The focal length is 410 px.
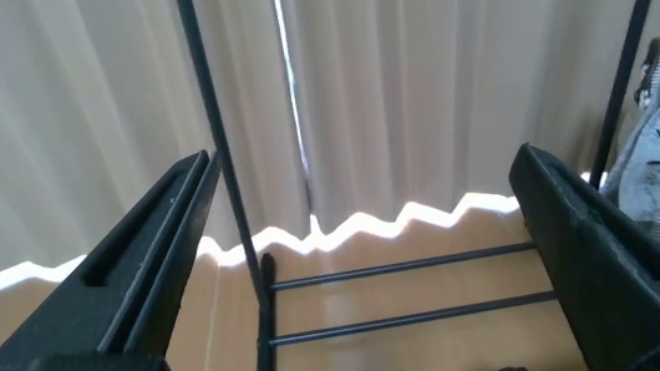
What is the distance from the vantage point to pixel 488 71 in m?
0.978

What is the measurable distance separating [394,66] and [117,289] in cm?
88.9

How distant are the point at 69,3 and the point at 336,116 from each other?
0.594 m

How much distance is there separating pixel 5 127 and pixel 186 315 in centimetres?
58.4

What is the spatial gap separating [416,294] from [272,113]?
1.789 ft

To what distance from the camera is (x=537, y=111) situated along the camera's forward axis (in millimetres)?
1035

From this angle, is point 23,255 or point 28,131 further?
point 23,255

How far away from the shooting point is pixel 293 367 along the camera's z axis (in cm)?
82.0

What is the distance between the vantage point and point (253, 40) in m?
0.879

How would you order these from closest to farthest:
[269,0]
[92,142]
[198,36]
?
1. [198,36]
2. [269,0]
3. [92,142]

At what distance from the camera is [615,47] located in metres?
0.964

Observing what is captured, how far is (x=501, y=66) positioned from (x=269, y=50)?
0.551 m

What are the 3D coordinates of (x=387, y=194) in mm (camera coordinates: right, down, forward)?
(158, 25, 1110)

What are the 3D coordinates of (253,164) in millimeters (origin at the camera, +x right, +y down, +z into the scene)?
(-198, -54, 1052)

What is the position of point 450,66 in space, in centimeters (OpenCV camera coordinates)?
(27.7, -27.5, 93.0)

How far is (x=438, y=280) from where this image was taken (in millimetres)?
977

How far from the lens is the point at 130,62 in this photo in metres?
0.863

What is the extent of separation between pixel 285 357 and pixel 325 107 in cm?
56.6

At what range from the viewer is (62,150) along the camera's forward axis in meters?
0.950

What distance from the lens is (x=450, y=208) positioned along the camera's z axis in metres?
1.160

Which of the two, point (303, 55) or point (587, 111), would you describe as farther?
point (587, 111)

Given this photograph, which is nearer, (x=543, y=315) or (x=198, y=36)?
(x=198, y=36)

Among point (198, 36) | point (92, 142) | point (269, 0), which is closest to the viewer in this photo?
point (198, 36)
